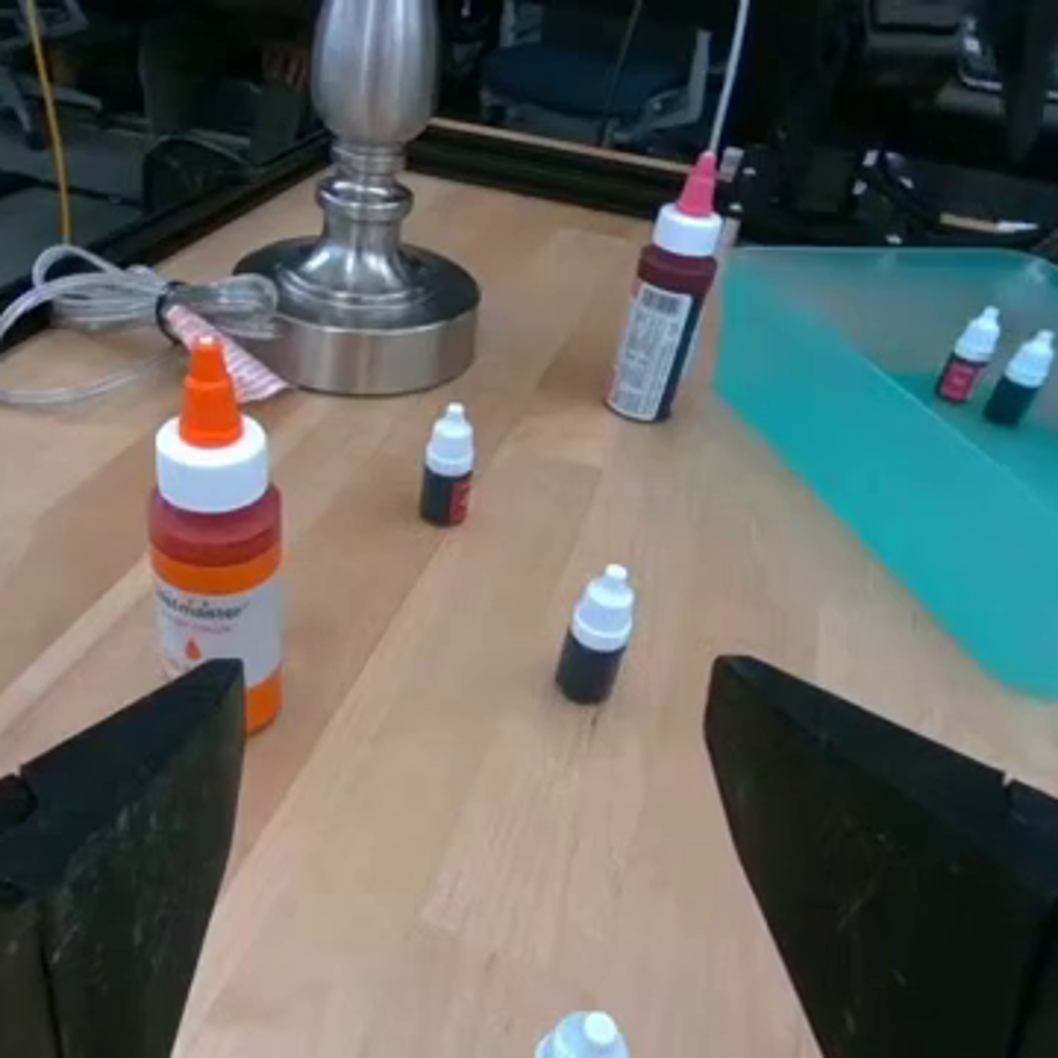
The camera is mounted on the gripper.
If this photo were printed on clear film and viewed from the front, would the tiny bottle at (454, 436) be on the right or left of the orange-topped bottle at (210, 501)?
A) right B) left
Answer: A)
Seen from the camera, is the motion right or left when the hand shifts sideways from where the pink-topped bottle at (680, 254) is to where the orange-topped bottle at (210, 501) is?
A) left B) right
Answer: A)
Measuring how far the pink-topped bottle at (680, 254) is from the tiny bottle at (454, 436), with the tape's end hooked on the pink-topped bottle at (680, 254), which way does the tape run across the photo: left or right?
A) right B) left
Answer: B)
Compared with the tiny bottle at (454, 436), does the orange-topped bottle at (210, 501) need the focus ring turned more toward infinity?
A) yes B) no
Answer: B)
